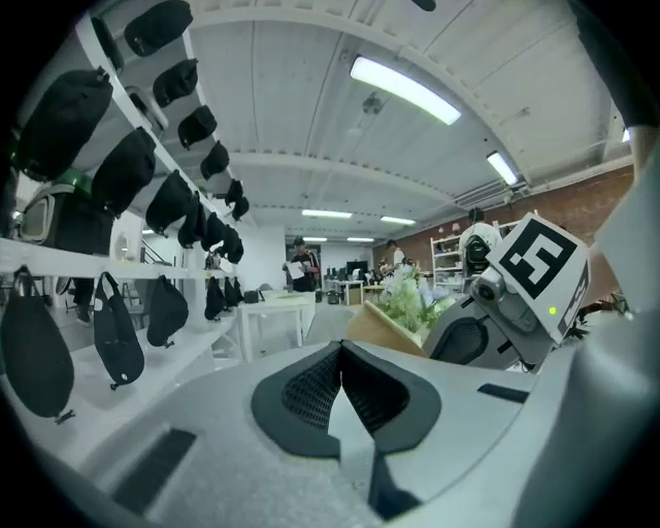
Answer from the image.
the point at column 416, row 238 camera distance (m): 4.86
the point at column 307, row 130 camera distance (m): 1.68
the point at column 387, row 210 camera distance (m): 4.32
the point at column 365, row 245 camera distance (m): 5.27
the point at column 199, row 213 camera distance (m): 0.59
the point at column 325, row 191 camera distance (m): 3.25
